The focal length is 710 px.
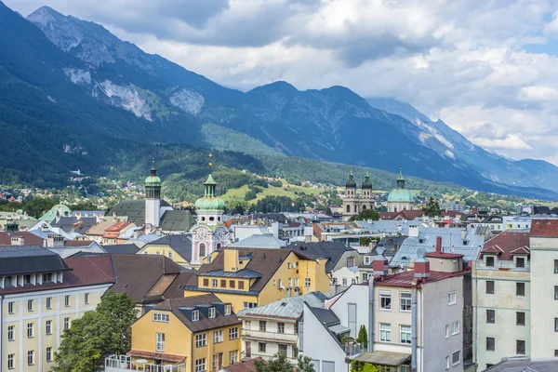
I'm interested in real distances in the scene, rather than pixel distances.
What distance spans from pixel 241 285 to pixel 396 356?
82.6 feet

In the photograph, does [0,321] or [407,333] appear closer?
[407,333]

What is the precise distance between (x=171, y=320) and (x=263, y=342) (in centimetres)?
832

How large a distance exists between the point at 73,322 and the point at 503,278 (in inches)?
1544

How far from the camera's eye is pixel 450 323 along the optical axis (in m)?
53.5

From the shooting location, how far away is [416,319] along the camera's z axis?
48.7m

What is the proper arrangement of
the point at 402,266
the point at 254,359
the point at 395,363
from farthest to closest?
the point at 402,266 → the point at 254,359 → the point at 395,363

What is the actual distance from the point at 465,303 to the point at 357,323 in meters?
10.2

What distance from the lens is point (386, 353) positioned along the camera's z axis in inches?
1975

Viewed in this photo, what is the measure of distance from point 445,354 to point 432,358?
251 cm

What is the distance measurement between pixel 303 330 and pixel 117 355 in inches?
797

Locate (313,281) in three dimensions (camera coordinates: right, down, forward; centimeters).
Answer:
(385, 1053, 7800)

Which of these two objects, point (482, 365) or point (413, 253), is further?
point (413, 253)

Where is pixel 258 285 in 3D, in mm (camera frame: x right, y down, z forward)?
(-2120, 10035, 71562)

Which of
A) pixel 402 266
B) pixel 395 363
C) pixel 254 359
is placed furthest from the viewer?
pixel 402 266

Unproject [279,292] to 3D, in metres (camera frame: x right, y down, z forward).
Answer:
(0.05, 11.05, 73.31)

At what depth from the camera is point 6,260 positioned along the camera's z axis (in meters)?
68.3

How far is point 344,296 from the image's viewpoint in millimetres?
55438

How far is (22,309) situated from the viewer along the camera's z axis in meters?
68.4

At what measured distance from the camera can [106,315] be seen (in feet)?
221

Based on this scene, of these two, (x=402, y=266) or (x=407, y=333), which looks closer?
(x=407, y=333)

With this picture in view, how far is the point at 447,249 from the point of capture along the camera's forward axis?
3019 inches

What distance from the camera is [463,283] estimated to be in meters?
58.0
